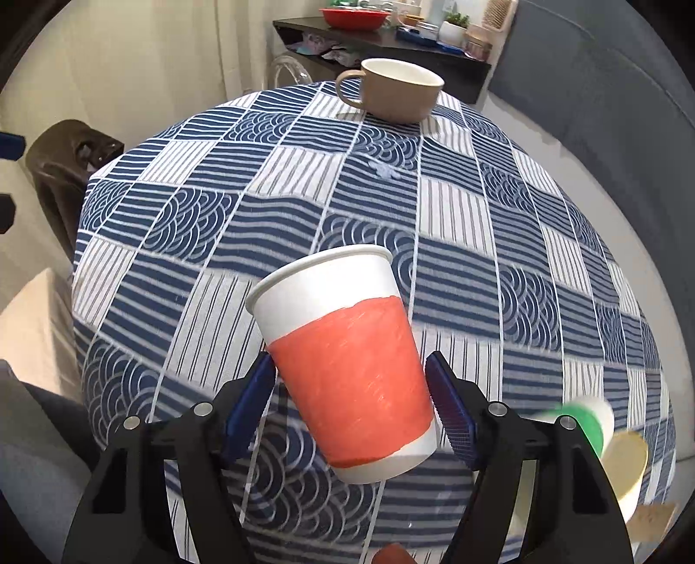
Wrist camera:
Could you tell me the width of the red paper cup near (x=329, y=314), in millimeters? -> About 53 mm, judging by the image.
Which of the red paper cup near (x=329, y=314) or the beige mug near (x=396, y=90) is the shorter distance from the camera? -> The red paper cup is in front.
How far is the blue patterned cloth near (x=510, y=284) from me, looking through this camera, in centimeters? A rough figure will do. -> Looks like 19 cm.
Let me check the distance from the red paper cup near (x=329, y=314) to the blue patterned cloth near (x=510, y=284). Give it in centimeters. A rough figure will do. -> 17 cm or so.
